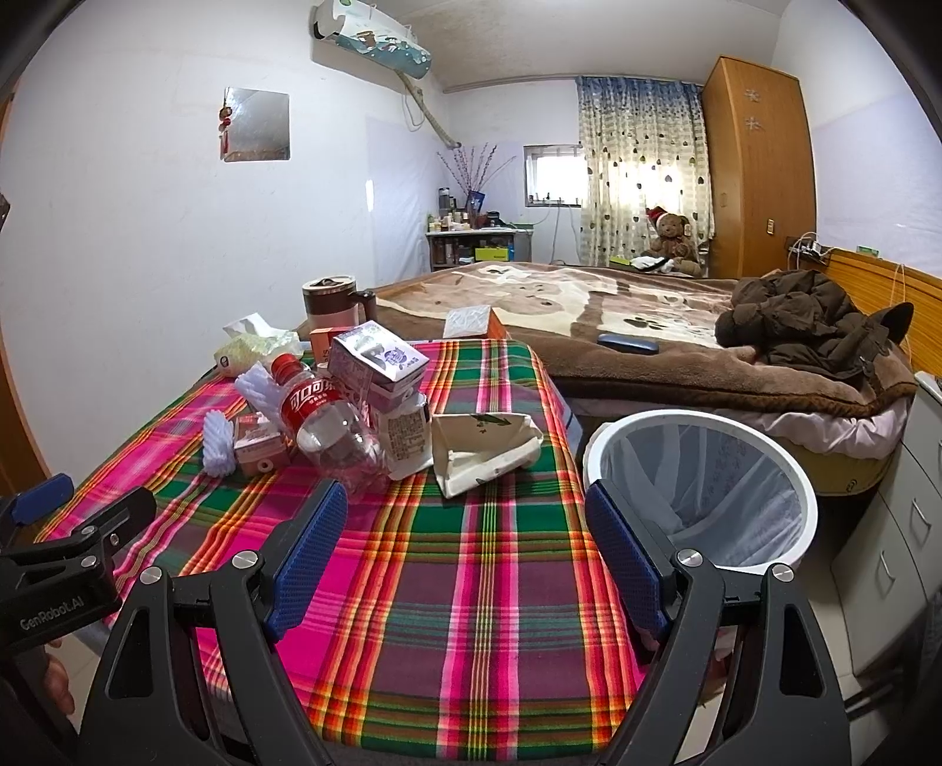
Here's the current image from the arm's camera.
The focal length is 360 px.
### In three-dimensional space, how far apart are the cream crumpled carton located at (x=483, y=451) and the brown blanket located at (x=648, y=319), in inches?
35.7

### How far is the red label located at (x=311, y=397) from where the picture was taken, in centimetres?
27.1

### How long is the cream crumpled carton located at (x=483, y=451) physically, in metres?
0.091

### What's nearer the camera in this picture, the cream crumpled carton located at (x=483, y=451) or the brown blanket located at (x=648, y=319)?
cream crumpled carton

